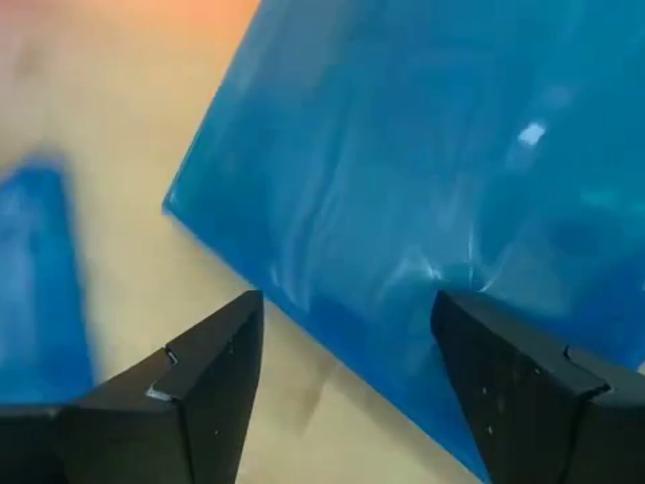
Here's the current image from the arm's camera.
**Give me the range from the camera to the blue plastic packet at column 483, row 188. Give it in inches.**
4.1 inches.

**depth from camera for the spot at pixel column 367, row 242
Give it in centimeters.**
11.6 centimeters.

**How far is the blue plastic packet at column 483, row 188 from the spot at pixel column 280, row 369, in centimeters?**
7.5 centimeters.

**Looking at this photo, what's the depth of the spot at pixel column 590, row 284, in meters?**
0.095 meters.

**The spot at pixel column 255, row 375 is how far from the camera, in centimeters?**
9.5 centimeters.

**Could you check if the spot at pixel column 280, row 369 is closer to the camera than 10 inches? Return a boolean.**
True

